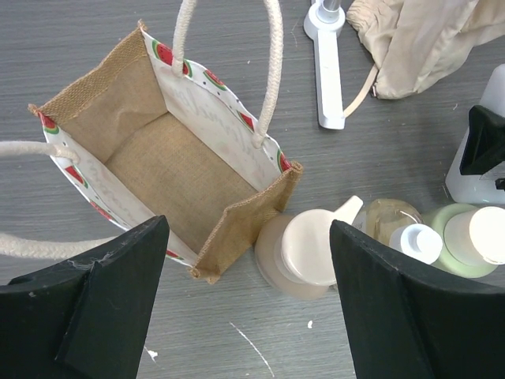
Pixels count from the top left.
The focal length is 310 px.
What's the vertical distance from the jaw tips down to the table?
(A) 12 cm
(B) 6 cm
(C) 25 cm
(C) 25 cm

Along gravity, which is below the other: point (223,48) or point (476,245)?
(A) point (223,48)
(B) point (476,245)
(A) point (223,48)

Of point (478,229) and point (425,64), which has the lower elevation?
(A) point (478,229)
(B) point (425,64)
(B) point (425,64)

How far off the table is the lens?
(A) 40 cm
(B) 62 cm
(A) 40 cm

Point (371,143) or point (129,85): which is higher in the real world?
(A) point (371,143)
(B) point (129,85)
(B) point (129,85)

